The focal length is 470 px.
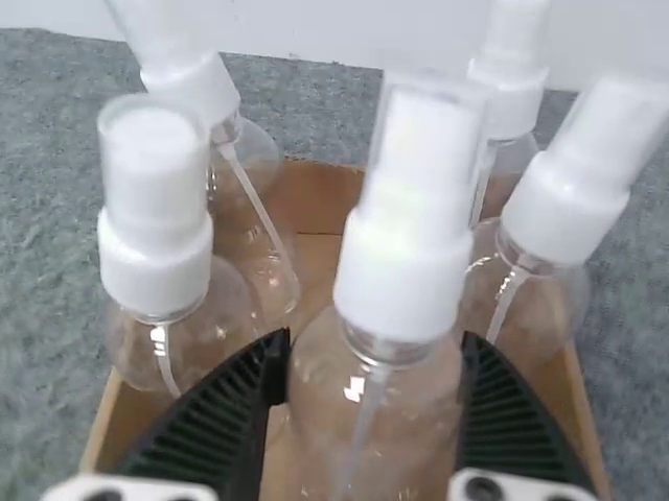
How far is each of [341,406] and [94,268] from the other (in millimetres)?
229

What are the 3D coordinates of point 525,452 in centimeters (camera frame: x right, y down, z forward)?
(3.3, 3.7, 8.7)

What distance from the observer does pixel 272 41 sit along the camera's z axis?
1.227 ft

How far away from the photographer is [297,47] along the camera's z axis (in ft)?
1.226

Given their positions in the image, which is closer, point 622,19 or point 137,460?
point 137,460

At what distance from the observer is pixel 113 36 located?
0.401 metres

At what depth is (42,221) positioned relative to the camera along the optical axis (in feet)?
0.999

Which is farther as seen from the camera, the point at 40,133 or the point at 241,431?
the point at 40,133

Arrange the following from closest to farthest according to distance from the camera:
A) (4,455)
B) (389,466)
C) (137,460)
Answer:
(137,460), (389,466), (4,455)

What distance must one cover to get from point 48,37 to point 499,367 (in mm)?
457

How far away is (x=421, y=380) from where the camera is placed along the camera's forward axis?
0.107m

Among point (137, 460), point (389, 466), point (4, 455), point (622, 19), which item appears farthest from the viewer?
point (622, 19)

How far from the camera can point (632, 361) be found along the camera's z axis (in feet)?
0.775

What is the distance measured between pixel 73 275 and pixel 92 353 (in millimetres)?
61

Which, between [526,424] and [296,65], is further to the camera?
[296,65]

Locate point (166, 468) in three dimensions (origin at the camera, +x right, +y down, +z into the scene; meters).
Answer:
(-0.032, 0.039, 0.084)

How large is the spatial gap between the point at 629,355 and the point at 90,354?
27.3 cm

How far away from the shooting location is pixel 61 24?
0.392 m

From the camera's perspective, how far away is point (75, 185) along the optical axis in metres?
0.323

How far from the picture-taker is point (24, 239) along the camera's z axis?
0.970ft

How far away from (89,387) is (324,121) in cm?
23.7

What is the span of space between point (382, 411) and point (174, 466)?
4.5 centimetres

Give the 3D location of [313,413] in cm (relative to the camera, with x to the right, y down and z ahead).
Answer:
(-0.7, 3.9, 11.3)
